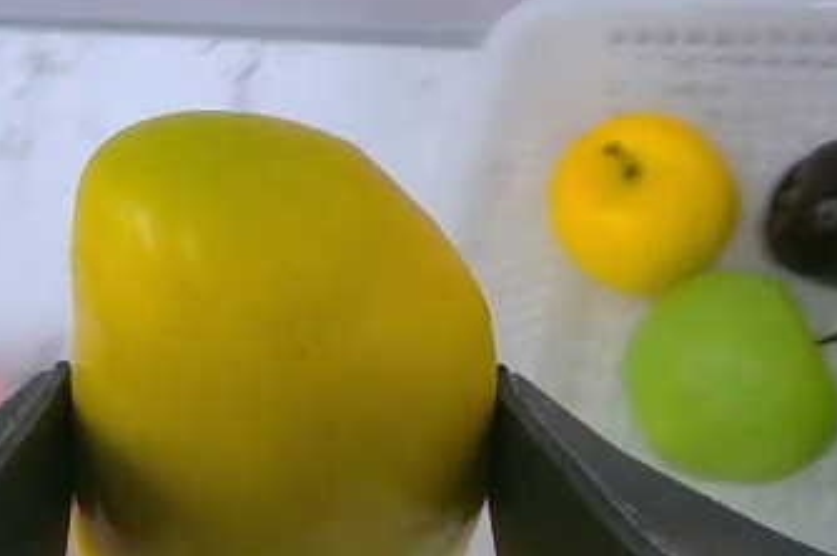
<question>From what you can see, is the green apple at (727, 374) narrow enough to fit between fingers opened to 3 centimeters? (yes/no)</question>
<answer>No.</answer>
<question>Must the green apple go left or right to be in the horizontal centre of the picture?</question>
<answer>Left.</answer>
